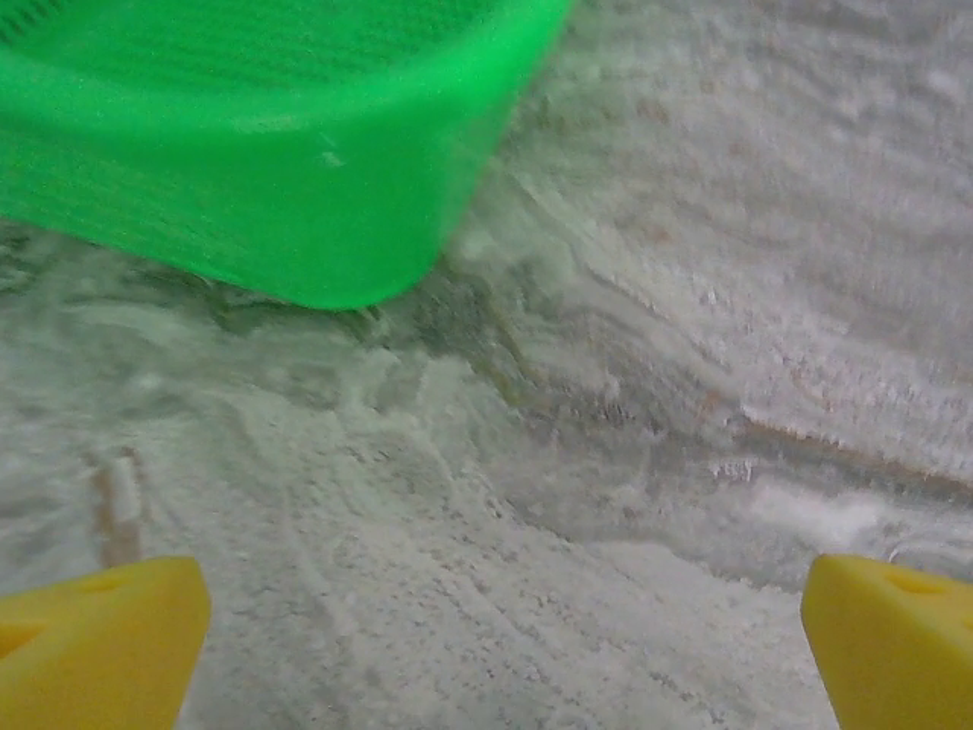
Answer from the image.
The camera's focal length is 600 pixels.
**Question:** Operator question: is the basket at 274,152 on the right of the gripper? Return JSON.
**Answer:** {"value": false}

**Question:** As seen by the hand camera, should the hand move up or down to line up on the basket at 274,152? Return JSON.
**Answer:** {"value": "up"}

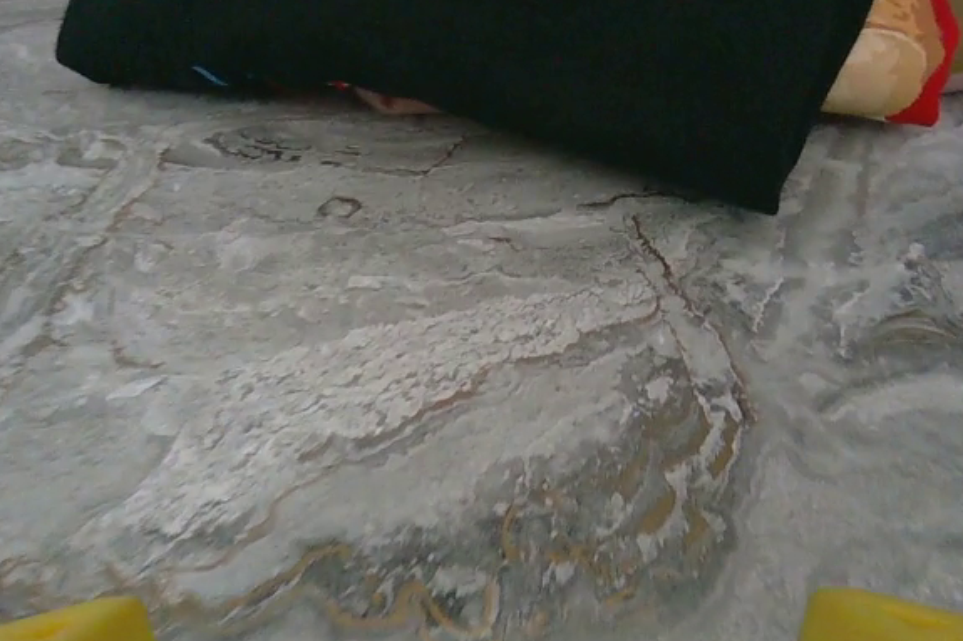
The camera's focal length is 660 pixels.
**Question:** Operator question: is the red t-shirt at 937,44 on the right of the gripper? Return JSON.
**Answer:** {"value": true}

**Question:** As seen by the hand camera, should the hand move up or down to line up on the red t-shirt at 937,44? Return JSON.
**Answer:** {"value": "up"}

